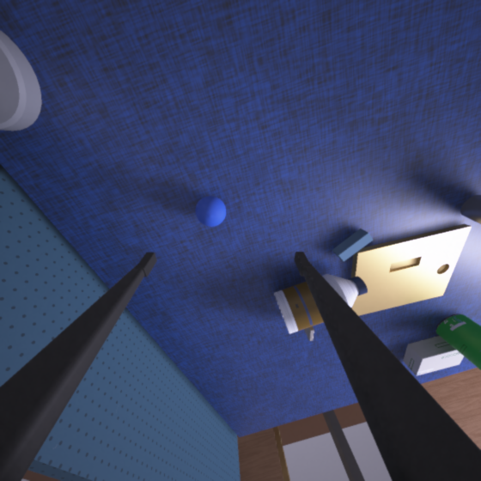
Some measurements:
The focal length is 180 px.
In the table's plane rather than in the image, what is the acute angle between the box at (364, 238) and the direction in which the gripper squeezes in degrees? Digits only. 44
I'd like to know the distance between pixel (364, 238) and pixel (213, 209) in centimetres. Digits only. 24
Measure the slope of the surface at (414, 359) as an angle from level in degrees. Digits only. 90
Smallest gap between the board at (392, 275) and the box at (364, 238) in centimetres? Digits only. 1
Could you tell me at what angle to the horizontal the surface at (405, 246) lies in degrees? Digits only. 1
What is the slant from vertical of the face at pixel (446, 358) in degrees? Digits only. 90
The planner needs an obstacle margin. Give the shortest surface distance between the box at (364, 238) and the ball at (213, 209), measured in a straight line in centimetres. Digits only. 20
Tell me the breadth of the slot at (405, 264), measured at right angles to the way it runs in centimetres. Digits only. 2
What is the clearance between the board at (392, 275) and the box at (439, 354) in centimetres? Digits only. 17
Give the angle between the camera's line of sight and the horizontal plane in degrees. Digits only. 63
